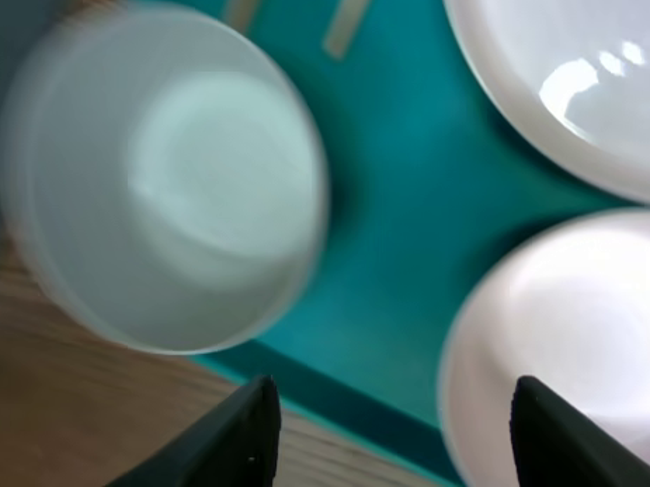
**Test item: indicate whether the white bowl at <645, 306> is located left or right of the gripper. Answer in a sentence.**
The white bowl at <645, 306> is positioned to the gripper's right.

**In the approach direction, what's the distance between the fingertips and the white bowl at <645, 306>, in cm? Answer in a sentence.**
The forward distance from the fingertips along the approach axis to the white bowl at <645, 306> is 7.0 centimetres.

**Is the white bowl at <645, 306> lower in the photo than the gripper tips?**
No.

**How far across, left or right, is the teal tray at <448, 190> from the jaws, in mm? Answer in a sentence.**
The sideways correction needed to align the end effector with the teal tray at <448, 190> is 22 millimetres right.

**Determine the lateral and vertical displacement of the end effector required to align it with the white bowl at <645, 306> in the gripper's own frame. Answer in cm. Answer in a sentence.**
Aligning the claw with the white bowl at <645, 306> in the tool frame takes 9.3 centimetres right and 2.3 centimetres down.

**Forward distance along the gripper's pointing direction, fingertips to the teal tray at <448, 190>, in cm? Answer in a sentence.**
The along-axis distance from the fingertips to the teal tray at <448, 190> works out to 10.6 centimetres.

